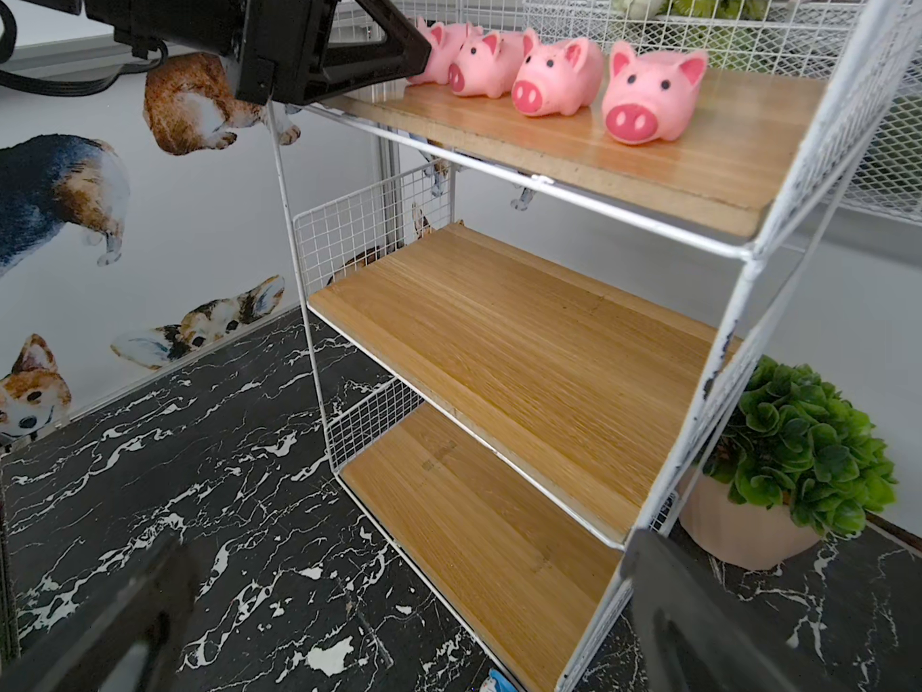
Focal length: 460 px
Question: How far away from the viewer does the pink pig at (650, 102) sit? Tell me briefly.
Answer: 165 millimetres or so.

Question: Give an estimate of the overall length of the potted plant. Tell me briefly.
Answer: 173 millimetres or so.

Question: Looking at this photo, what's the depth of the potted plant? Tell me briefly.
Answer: Approximately 341 millimetres.

